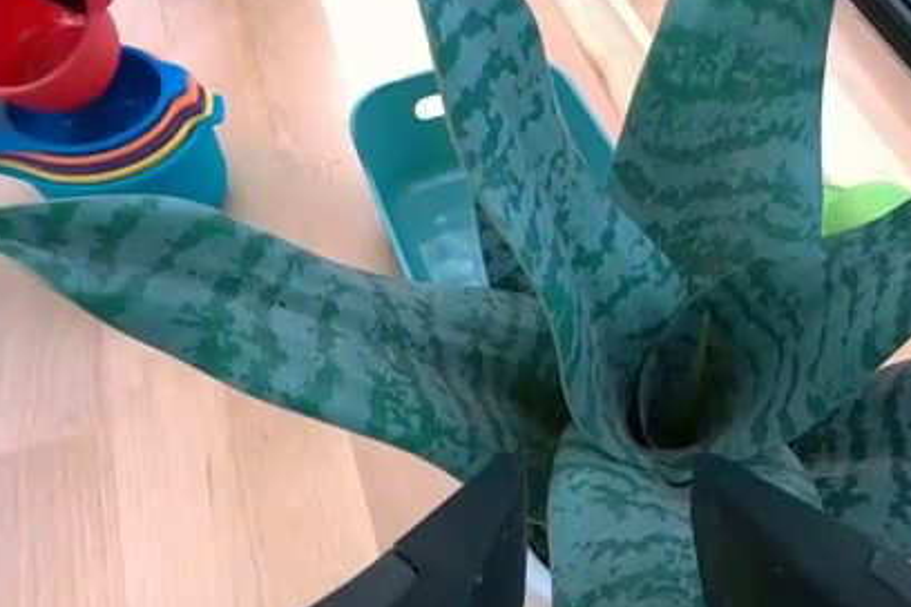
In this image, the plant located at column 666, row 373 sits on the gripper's right.
